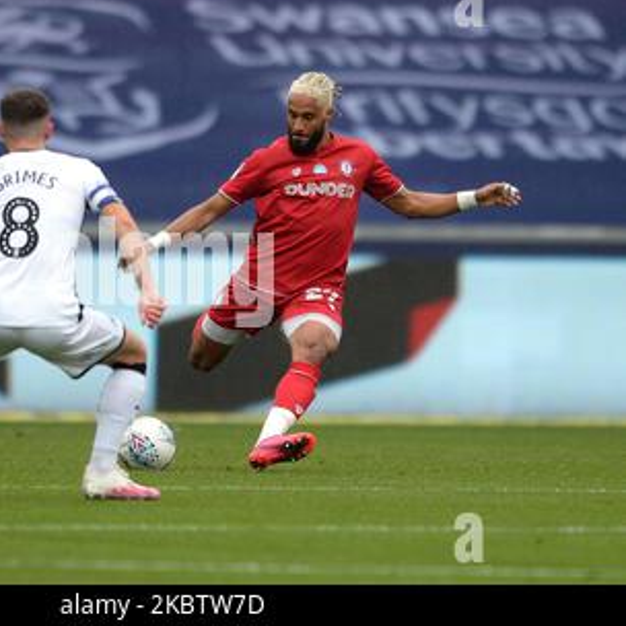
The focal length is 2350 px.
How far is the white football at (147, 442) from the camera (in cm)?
1261.7
